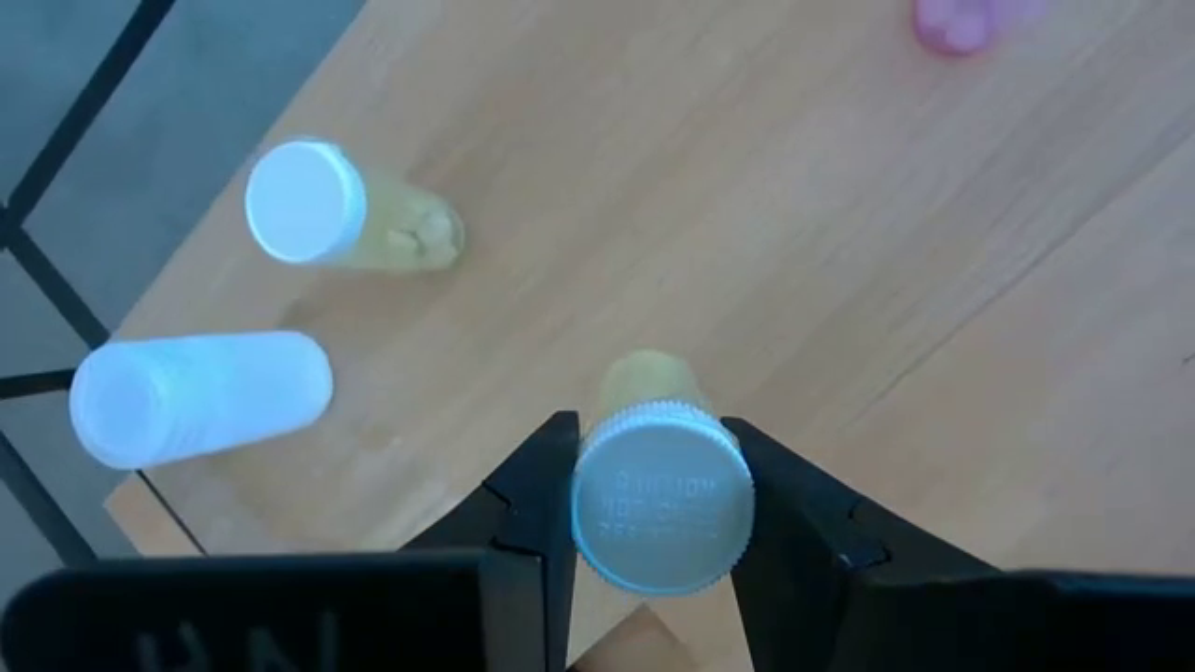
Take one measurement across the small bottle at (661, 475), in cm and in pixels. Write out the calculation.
True size ≈ 2.4 cm
Endpoints: (581, 452), (753, 503)
Apparent size = √((753 - 581)² + (503 - 452)²) = 179 px
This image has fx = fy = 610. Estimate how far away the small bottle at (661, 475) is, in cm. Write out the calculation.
Depth = focal length · true size / apparent size = 610 · 2.4 / 179 = 8.2 cm
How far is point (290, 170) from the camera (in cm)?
13.0
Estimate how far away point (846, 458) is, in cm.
30.4
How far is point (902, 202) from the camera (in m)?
0.16
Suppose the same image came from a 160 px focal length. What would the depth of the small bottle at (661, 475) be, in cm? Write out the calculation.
Depth = focal length · true size / apparent size = 160 · 2.4 / 179 = 2.1 cm
